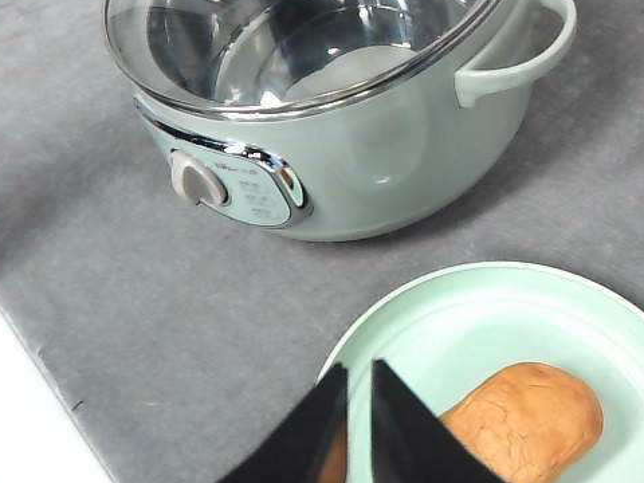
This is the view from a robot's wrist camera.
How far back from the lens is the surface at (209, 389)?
approximately 14.7 in
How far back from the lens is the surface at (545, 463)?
approximately 9.9 in
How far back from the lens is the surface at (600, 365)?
approximately 12.2 in
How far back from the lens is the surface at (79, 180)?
approximately 19.6 in
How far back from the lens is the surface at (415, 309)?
approximately 13.5 in
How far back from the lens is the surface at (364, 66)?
approximately 17.8 in
